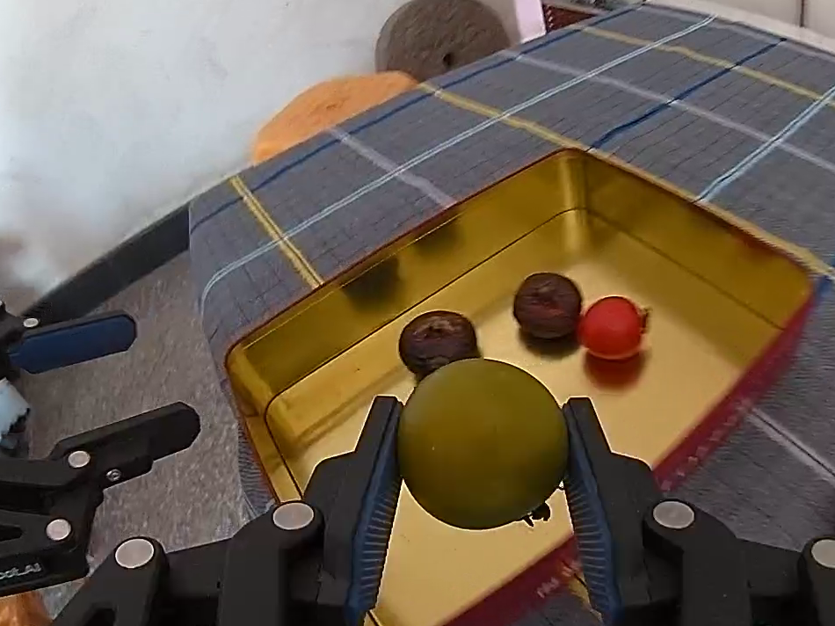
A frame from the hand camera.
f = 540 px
(1) Rotate the picture 270 degrees clockwise. Does the green fruit @ [482, 436] end up below or above the red fruit @ [613, 325]?
Solution: below
(2) If the arm picks up objects in order from the right of the image to the left, which does it grab first, the green fruit @ [482, 436] or the red fruit @ [613, 325]?
Solution: the red fruit
(3) Cutting a taut straight cable from the camera to each object, which object, the red fruit @ [613, 325] or the green fruit @ [482, 436], gets the longer cable?
Solution: the red fruit
(4) Swinging the camera to the right, is the tray @ [726, 301] lost from view earlier or later than the middle of the current shot?
Solution: later
(5) To keep a napkin apart from the tray @ [726, 301], which side of the photo, left or right, should it be placed on?
Solution: left
(6) If the camera focused exactly on the red fruit @ [613, 325], would the green fruit @ [482, 436] be blurred because it lies in front of the focus or behind the focus?
Solution: in front of the focus
